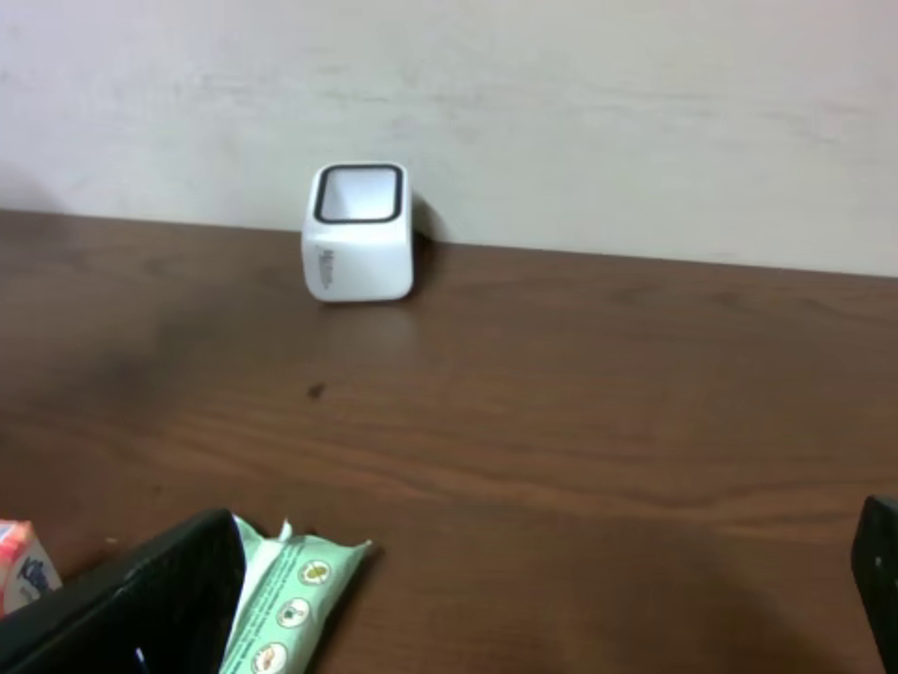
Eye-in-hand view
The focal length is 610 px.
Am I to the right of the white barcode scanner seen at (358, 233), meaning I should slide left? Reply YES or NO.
YES
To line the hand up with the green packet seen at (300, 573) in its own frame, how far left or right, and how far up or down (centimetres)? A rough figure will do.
10 centimetres left; 13 centimetres down.
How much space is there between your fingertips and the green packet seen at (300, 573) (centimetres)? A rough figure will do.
approx 20 centimetres
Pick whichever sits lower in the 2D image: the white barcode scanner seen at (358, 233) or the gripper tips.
The gripper tips.
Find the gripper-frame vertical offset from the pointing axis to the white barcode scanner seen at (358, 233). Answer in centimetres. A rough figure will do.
6 centimetres down.
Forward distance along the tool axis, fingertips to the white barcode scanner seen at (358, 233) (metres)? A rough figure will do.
Approx. 0.40 metres.
